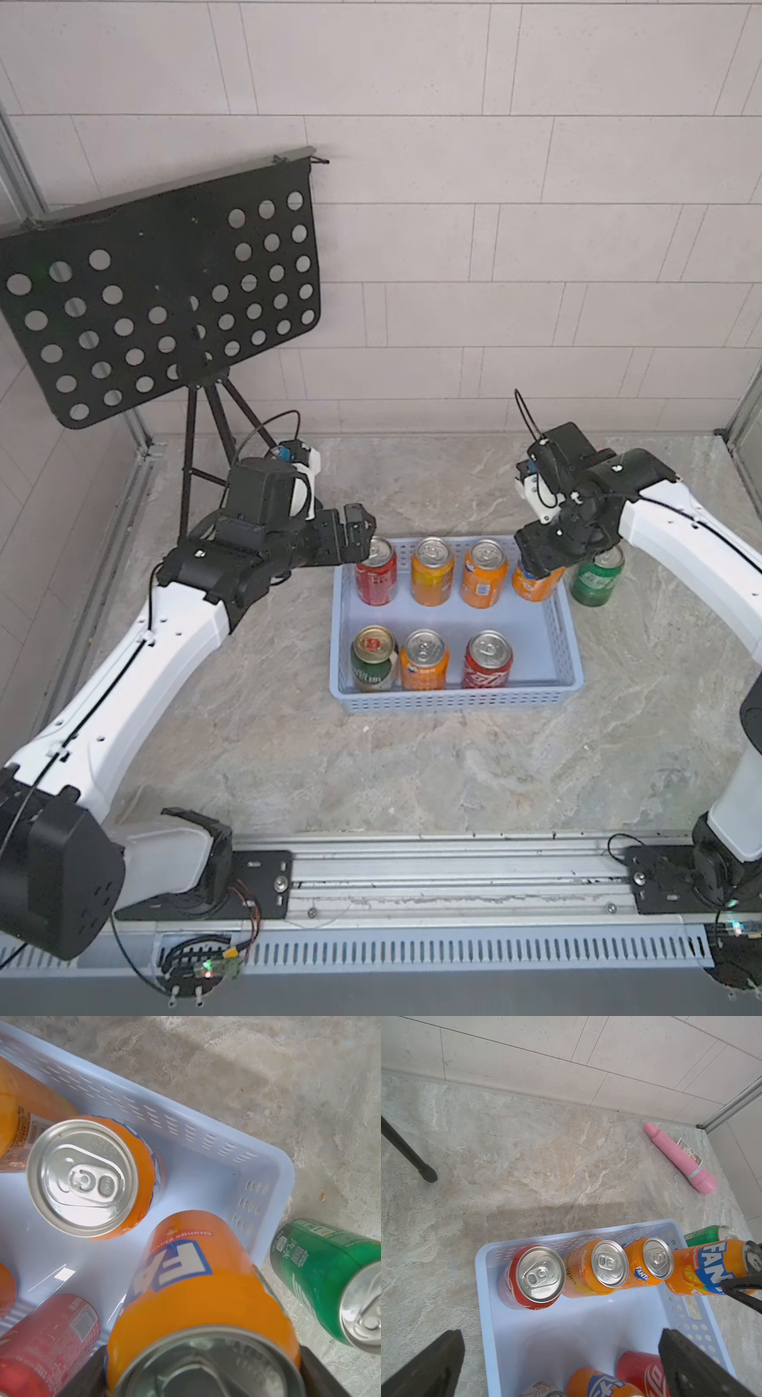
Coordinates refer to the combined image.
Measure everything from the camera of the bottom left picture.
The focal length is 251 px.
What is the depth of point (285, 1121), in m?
0.239
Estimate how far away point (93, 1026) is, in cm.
22.3
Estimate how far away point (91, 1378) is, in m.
0.074
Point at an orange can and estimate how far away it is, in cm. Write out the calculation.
Location: (194, 1286)
Opposite edges: (120, 1316), (287, 1316)
Apparent span = 287 − 120 = 167 px
True span ≈ 5.3 cm
Distance from the camera = focal length × true span ÷ apparent span = 251 × 5.3 ÷ 167 = 8.0 cm
